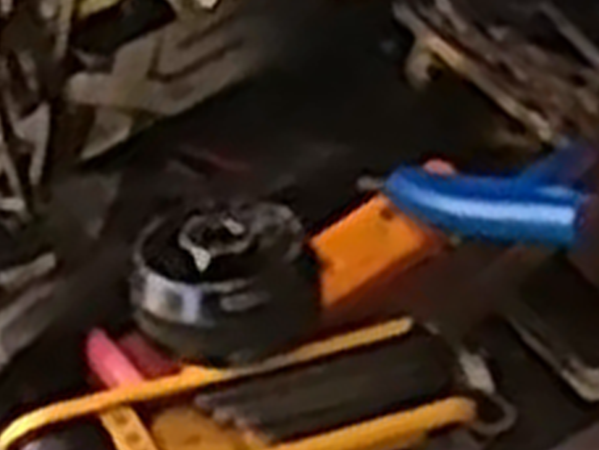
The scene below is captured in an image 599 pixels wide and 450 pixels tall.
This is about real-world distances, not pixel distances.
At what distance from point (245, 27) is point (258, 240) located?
13.3 centimetres

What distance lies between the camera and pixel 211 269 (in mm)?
549

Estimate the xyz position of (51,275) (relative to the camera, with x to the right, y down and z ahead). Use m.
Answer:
(-0.074, 0.015, 0.581)

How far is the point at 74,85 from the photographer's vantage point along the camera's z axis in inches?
25.62

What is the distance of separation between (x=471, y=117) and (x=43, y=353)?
170mm

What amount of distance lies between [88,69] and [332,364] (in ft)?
0.540

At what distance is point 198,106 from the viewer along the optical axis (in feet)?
2.163

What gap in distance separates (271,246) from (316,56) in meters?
0.129

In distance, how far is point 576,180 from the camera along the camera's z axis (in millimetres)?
584

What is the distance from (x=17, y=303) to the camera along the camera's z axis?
57.6 centimetres

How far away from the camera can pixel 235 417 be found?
55.2 cm

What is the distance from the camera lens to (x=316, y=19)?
26.51 inches

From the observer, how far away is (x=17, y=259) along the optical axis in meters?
0.597

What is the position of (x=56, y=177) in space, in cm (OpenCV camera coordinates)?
(-7.8, -1.5, 63.1)

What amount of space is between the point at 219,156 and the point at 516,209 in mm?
142

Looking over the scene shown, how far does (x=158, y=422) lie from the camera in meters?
0.551

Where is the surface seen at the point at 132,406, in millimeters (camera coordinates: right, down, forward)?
(-46, 50, 546)
